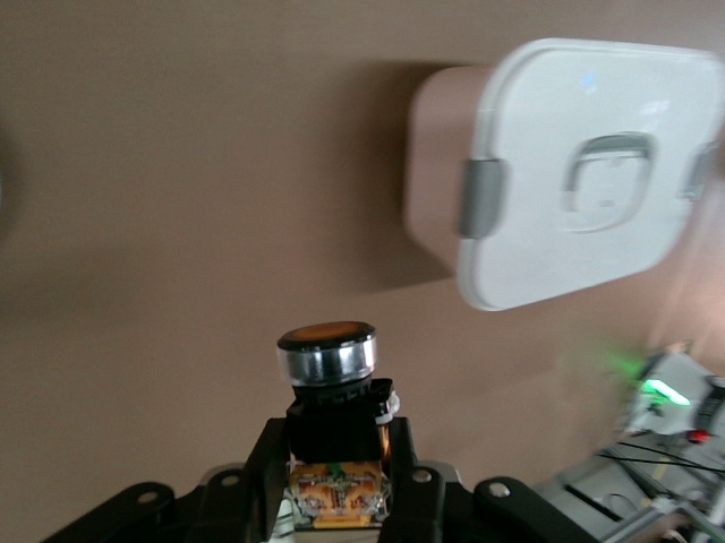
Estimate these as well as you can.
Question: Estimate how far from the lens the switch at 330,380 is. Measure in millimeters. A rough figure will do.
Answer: about 146 mm

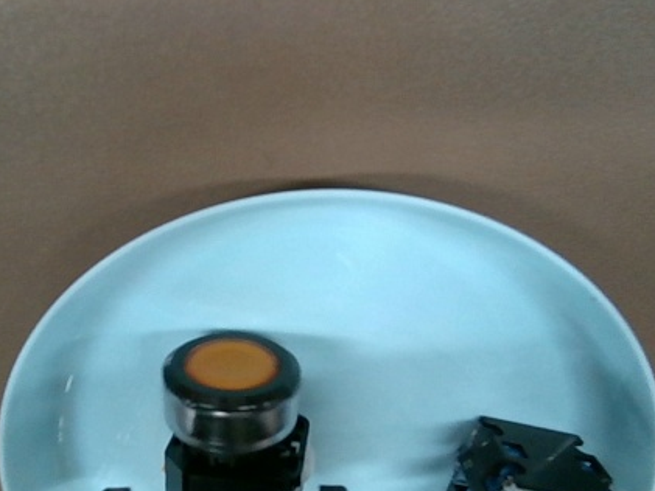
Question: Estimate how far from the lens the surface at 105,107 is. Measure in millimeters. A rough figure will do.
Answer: about 140 mm

